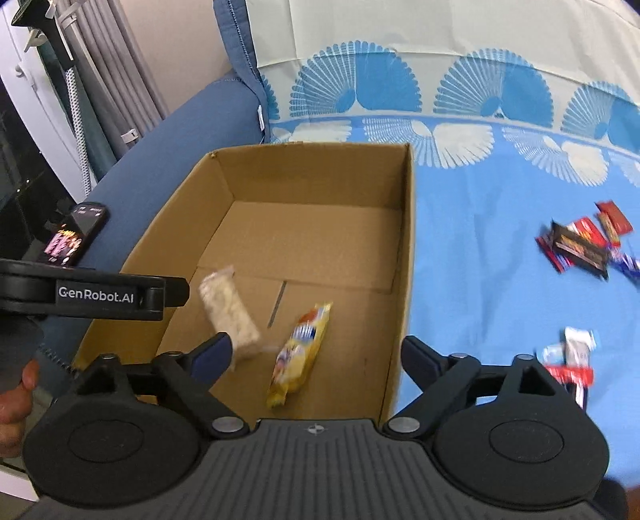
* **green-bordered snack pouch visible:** no
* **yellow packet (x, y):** (299, 352)
